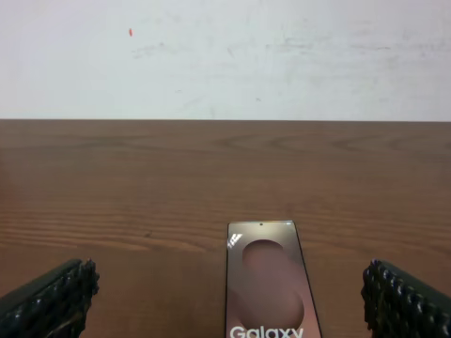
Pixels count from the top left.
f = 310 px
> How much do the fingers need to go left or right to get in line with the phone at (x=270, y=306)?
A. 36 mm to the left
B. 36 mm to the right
B
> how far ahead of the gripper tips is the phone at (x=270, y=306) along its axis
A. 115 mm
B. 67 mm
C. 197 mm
A
